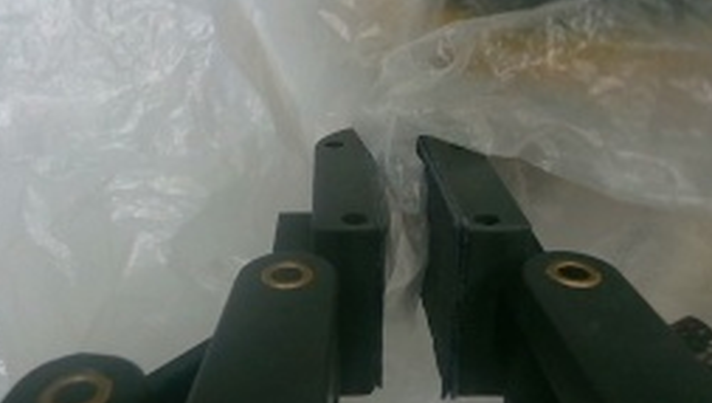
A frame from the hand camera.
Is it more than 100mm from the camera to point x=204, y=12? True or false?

True.

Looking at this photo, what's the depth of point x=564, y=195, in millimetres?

Roughly 151mm.

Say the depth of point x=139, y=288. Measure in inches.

Roughly 5.7in.

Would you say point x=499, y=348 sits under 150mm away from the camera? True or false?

True.

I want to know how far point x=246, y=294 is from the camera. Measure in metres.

Roughly 0.074m.

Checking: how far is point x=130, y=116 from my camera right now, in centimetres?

Roughly 16.2cm.

